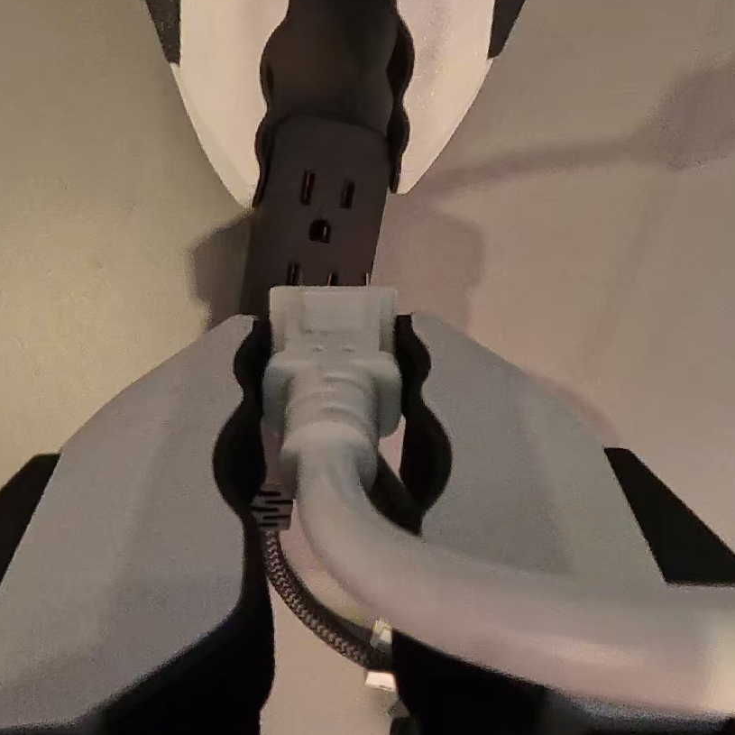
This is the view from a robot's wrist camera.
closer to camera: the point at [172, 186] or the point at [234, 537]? point at [234, 537]
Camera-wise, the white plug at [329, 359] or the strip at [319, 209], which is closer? white plug
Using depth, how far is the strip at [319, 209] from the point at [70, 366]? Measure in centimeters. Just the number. 10.2
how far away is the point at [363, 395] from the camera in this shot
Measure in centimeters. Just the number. 10.8
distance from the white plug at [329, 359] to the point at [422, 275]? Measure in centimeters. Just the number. 15.9
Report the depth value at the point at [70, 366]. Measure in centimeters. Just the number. 24.5
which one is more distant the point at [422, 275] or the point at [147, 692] point at [422, 275]
